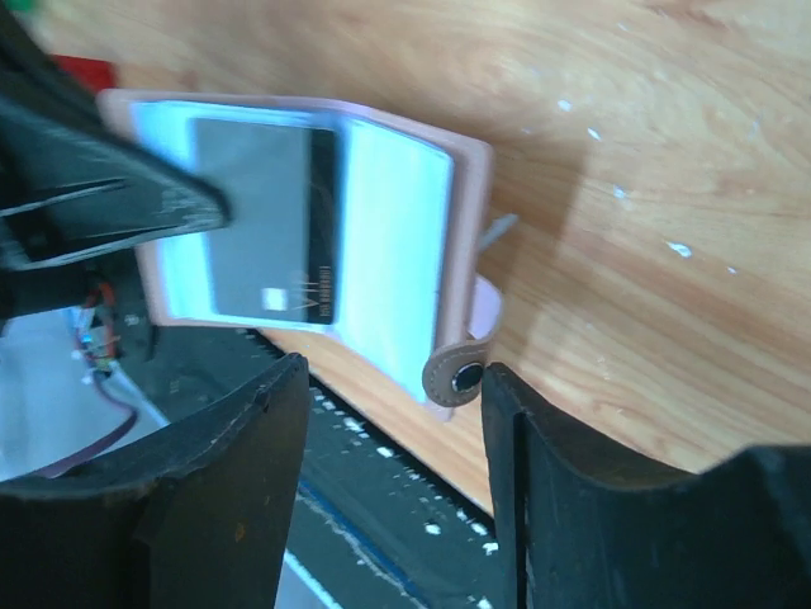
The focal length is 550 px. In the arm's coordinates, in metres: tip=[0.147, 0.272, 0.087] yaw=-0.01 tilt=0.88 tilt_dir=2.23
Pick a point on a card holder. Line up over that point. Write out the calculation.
Card holder: pixel (470, 298)
Spot straight below the gripper: (521, 312)
Offset right in the image: about -0.002 m
Offset up in the image: about 0.011 m
Image right, in the arm's axes = (cos(yaw), sin(yaw)) = (cos(-0.01), sin(-0.01)) = (1.000, -0.010)
Image up, in the arm's axes = (-sin(yaw), cos(yaw)) = (0.010, 1.000)
Move = offset right * image right + offset up * image up = -0.002 * (1.000, -0.010) + 0.011 * (0.010, 1.000) = (-0.002, 0.011) m
New position = tip + move = (0.147, 0.272) + (-0.002, 0.011) = (0.145, 0.283) m
Length of the move = sqrt((-0.002)^2 + 0.011^2) = 0.011 m
Lined up to begin with (within 0.02 m)? 0.011 < 0.02, so yes
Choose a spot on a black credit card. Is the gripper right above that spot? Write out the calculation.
Black credit card: pixel (269, 164)
Spot straight below the gripper: (521, 312)
Offset right in the image: about -0.079 m
Offset up in the image: about 0.056 m
Image right, in the arm's axes = (cos(yaw), sin(yaw)) = (cos(-0.01), sin(-0.01)) = (1.000, -0.010)
Image up, in the arm's axes = (-sin(yaw), cos(yaw)) = (0.010, 1.000)
Move = offset right * image right + offset up * image up = -0.079 * (1.000, -0.010) + 0.056 * (0.010, 1.000) = (-0.078, 0.057) m
New position = tip + move = (0.147, 0.272) + (-0.078, 0.057) = (0.069, 0.329) m
Length of the move = sqrt((-0.078)^2 + 0.057^2) = 0.097 m
Lined up (within 0.02 m)? 0.097 >= 0.02, so no
